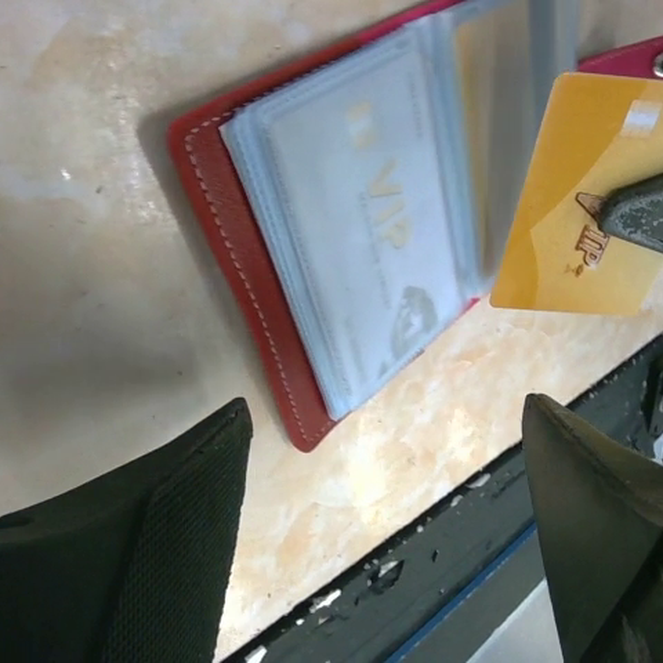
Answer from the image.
What is the forward (approach-axis) distance from the jaw tips to the gold credit card near (600, 188)? (Unit: centimeters) Reply in plain English.
=> Close to 6.7cm.
left or right to line up w/ the gold credit card near (600, 188)? Reply in plain English.
=> Right, that's it.
